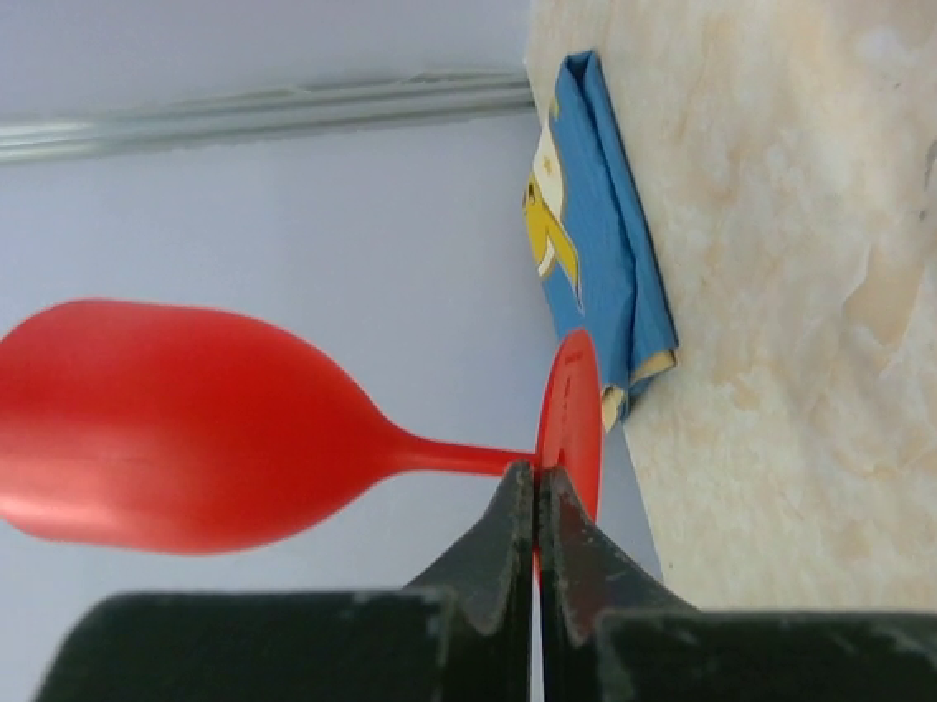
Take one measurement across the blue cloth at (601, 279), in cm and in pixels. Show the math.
True size: about 22.7 cm
Endpoints: (551, 106), (636, 396)
Size in the image = sqrt((636 - 551)^2 + (396 - 106)^2) = 302 px
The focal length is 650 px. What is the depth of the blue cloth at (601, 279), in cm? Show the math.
Distance = focal length * true size / size in the image = 650 * 22.7 / 302 = 48.9 cm
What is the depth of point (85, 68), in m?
0.595
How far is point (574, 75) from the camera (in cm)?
45.0
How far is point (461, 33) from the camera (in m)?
0.652
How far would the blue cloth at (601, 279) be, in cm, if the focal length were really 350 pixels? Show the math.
Distance = focal length * true size / size in the image = 350 * 22.7 / 302 = 26.3 cm
